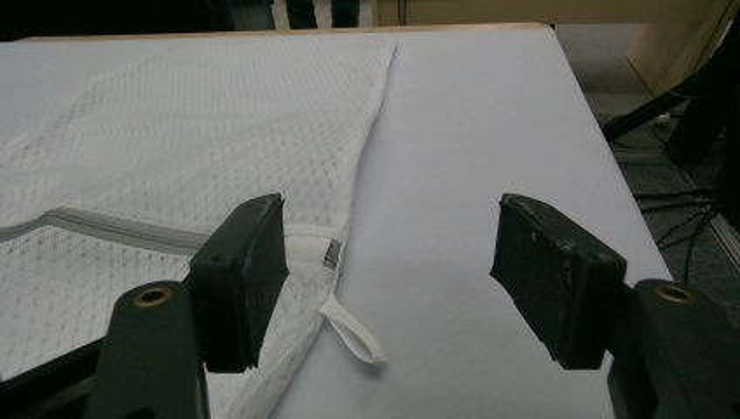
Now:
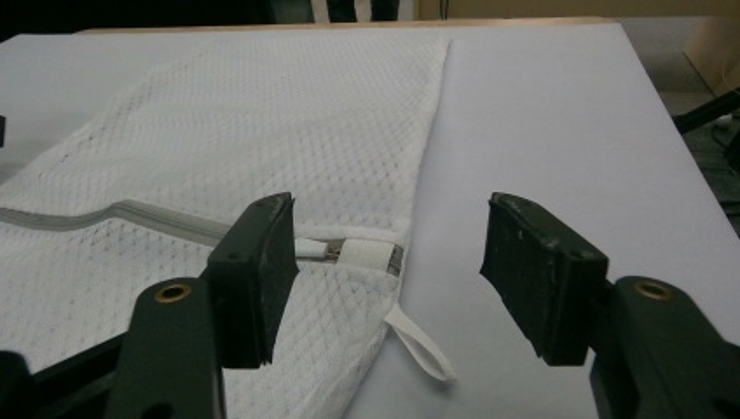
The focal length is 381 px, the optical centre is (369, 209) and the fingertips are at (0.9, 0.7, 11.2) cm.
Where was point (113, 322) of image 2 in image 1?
[45, 331]
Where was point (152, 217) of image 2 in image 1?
[89, 223]
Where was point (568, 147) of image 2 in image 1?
[502, 145]
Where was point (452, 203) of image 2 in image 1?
[390, 199]
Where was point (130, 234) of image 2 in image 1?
[64, 242]
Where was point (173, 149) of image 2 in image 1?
[114, 155]
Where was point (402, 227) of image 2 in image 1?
[340, 223]
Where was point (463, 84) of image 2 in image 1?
[406, 87]
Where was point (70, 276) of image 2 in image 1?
[1, 287]
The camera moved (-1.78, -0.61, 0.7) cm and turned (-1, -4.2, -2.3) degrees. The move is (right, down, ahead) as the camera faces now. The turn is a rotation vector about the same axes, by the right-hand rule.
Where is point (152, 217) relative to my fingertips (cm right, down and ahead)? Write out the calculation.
Same point in image 1: (89, 223)
Lens distortion: small
Without the rotation = (89, 223) rotated by (1, 4.2, 2.3) degrees = (130, 206)
Parallax in x = 130 - 152 = -22 px
Pixels from centre = 130 - 369 = -239 px
Depth = (focal length · move right - pixels from centre · move ahead) / parallax = (381 · (-1.78) - (-239) · 0.7) / (-22) = (-678.18 - (-167.3)) / (-22) = -510.88 / (-22) = 23.2 cm
Right of the camera = (x - centre x) · depth / focal length = (152 - 369) · 23.2 / 381 = -13.2 cm
Down from the camera = (y - centre y) · depth / focal length = (217 - 209) · 23.2 / 381 = 0.5 cm
Offset = (right, down, depth) - fingertips = (-13.2, 0.5, 23.2) - (0.9, 0.7, 11.2) = (-14.1, -0.2, 12.0) cm
Between the fingers? no
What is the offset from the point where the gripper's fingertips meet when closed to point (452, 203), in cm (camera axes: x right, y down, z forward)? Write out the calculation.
Same point in image 1: (390, 199)
Lens distortion: small
Without the rotation = (390, 199) rotated by (1, 4.2, 2.3) degrees = (419, 194)
Parallax in x = 419 - 452 = -33 px
Pixels from centre = 419 - 369 = 50 px
Depth = (focal length · move right - pixels from centre · move ahead) / parallax = (381 · (-1.78) - 50 · 0.7) / (-33) = (-678.18 - 35) / (-33) = -713.18 / (-33) = 21.6 cm
Right of the camera = (x - centre x) · depth / focal length = (452 - 369) · 21.6 / 381 = 4.7 cm
Down from the camera = (y - centre y) · depth / focal length = (203 - 209) · 21.6 / 381 = -0.3 cm
Offset = (right, down, depth) - fingertips = (4.7, -0.3, 21.6) - (0.9, 0.7, 11.2) = (3.8, -1.0, 10.4) cm
Between the fingers? no
